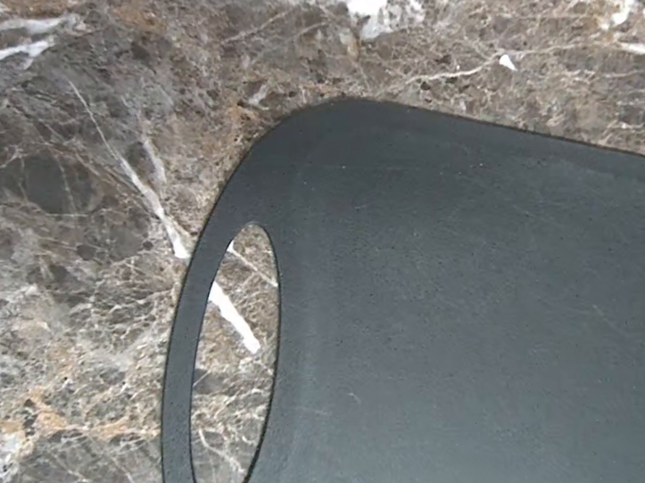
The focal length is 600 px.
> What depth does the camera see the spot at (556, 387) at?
Roughly 248 millimetres from the viewpoint.
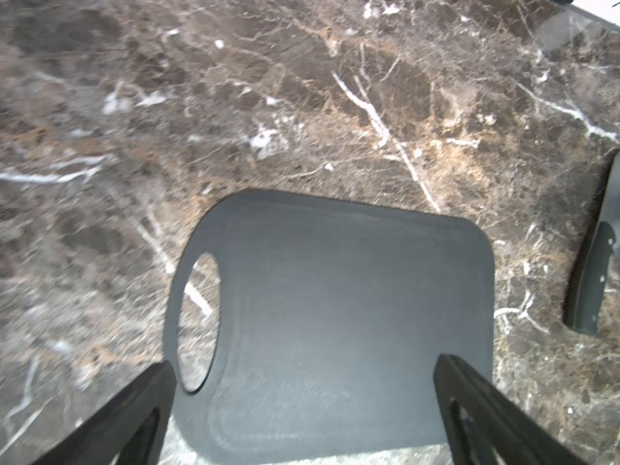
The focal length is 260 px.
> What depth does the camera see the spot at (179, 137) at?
Roughly 205 millimetres from the viewpoint.
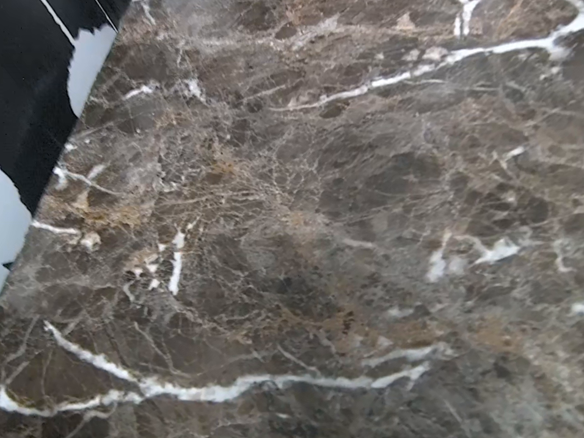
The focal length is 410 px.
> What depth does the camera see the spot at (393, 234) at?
Roughly 223 millimetres from the viewpoint.
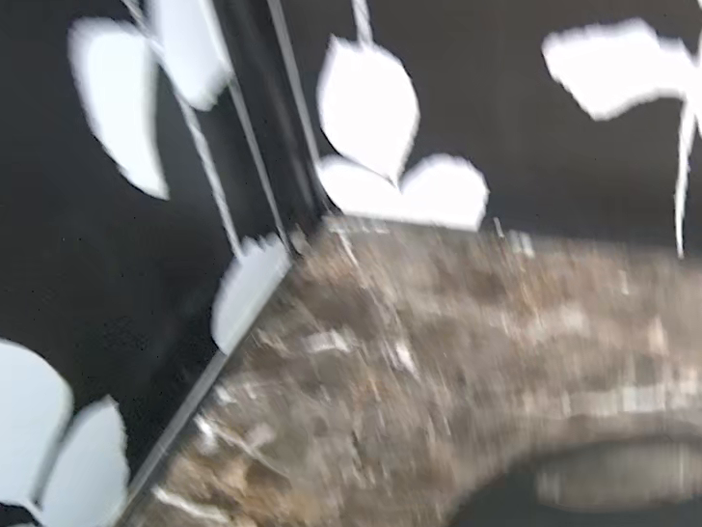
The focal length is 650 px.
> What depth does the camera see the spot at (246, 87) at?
Roughly 492 millimetres from the viewpoint.
